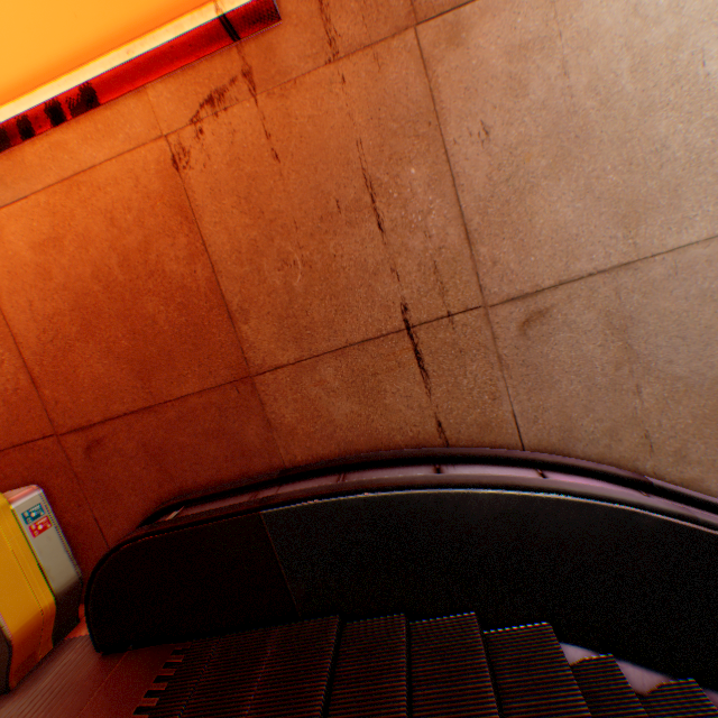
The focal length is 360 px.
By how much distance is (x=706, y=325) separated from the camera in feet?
6.37

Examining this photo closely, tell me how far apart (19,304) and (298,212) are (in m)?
2.00

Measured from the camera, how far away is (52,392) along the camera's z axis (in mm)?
2484

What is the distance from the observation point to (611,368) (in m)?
2.04

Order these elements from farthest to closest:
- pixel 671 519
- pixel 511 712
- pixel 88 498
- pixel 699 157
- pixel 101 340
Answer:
1. pixel 88 498
2. pixel 101 340
3. pixel 699 157
4. pixel 671 519
5. pixel 511 712

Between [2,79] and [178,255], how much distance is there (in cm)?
123

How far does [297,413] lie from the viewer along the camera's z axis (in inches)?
90.7

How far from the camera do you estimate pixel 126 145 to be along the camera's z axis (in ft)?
6.97

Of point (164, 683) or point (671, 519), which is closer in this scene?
point (671, 519)

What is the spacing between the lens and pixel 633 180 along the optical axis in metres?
1.86

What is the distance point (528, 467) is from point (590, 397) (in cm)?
55

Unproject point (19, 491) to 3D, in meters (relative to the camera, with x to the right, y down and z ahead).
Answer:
(-2.20, 0.86, 2.32)

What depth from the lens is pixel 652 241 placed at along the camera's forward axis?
1.90 metres

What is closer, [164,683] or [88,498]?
[164,683]

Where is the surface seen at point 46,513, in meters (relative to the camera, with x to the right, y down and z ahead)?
(-2.08, 1.03, 2.39)

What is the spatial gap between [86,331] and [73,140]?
3.78 ft

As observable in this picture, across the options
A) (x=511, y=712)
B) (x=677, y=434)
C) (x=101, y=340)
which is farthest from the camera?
(x=101, y=340)

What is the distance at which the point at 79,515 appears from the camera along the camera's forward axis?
265 centimetres

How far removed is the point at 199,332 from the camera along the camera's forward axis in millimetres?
2281

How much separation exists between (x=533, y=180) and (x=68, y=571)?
3.78 m

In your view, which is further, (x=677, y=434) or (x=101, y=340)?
(x=101, y=340)

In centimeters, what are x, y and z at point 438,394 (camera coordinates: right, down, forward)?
(48, 21, 218)

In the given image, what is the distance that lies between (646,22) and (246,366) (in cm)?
274
